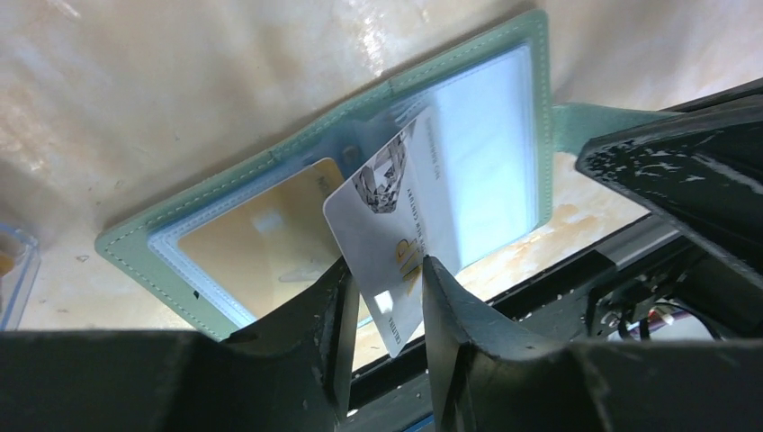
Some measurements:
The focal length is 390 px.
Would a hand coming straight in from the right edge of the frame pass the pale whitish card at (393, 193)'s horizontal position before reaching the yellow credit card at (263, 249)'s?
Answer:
yes
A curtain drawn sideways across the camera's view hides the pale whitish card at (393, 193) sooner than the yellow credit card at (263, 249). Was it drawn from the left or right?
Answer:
right
